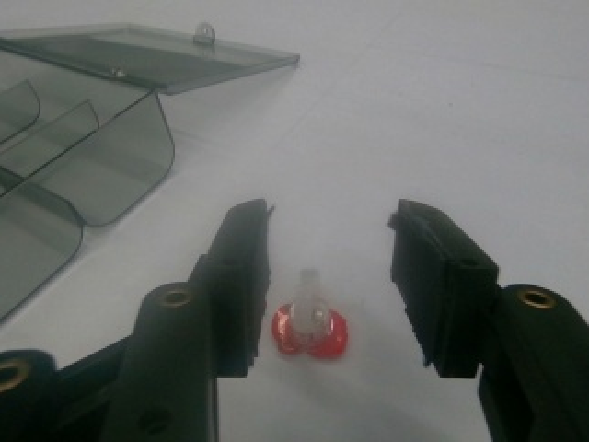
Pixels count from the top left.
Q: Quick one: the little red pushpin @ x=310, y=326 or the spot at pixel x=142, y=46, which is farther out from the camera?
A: spot at pixel x=142, y=46
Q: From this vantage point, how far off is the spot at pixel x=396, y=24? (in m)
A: 0.316
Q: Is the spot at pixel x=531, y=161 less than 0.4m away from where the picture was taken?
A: yes
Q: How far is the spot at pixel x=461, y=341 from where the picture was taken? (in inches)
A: 2.9
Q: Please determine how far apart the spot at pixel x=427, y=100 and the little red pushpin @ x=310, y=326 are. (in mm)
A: 173
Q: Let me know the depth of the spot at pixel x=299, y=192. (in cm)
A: 19.4
